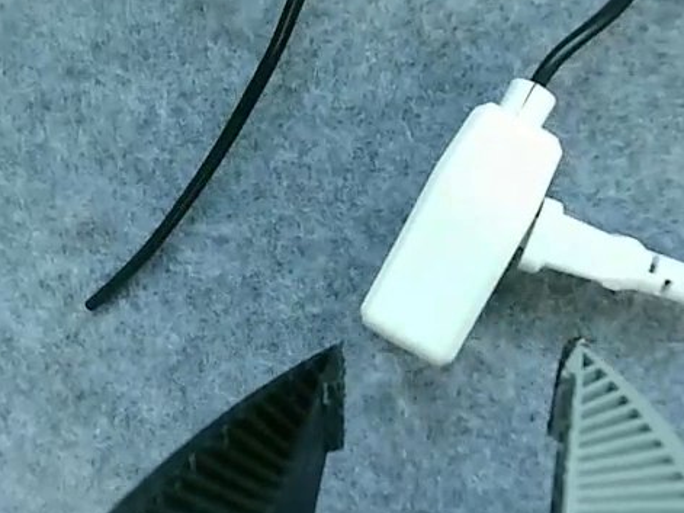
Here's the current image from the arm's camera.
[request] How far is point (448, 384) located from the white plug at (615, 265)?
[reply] Roughly 0.05m in a straight line.
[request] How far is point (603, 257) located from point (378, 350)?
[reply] Roughly 0.06m in a straight line.
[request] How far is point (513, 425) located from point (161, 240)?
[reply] Roughly 0.11m in a straight line.
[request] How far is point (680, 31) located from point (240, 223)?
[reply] Roughly 0.12m in a straight line.
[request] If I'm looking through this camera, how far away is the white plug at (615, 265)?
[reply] It's 0.14m away.
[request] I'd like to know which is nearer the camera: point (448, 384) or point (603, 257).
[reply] Going with point (603, 257).
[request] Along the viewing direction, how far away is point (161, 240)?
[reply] It's about 0.20m away.
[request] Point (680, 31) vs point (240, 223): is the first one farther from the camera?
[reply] no
